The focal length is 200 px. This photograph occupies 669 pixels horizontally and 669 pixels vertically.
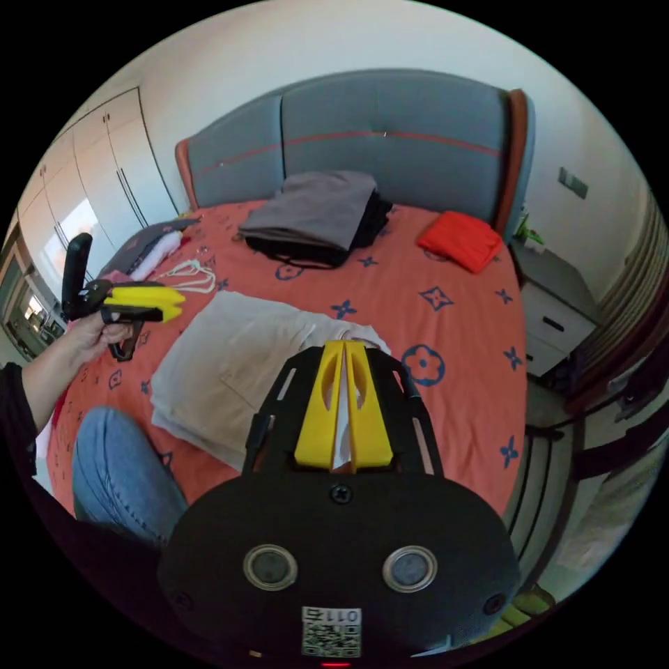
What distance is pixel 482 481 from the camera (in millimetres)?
174

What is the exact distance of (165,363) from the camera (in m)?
0.293

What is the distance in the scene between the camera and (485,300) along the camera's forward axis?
13.28 inches

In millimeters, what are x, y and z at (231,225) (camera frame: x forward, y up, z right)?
(687, 505, -454)

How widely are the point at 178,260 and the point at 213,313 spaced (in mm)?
547

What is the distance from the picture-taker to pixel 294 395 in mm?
81

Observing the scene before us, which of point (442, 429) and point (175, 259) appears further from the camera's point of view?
point (175, 259)

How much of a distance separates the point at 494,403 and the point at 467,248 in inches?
15.12

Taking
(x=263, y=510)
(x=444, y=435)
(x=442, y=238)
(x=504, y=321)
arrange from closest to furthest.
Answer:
(x=263, y=510)
(x=444, y=435)
(x=504, y=321)
(x=442, y=238)

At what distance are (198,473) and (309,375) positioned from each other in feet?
0.975

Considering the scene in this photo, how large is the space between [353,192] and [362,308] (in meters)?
0.301

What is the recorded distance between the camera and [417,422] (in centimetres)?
6.9

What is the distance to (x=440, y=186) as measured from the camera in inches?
19.84

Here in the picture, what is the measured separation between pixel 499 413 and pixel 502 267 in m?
0.408

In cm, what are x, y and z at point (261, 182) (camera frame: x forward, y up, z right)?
(76.4, 82.1, -38.1)

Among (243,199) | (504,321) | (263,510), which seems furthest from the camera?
(243,199)

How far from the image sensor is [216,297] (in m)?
0.377

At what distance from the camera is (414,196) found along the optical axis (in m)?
0.575

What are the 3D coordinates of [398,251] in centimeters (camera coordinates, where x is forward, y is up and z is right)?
(44.5, 22.6, 15.8)

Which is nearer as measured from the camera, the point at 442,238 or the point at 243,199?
the point at 442,238

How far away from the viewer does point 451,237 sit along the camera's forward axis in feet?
1.379

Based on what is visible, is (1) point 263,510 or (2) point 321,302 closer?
(1) point 263,510

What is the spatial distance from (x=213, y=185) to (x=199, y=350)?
126.8 cm
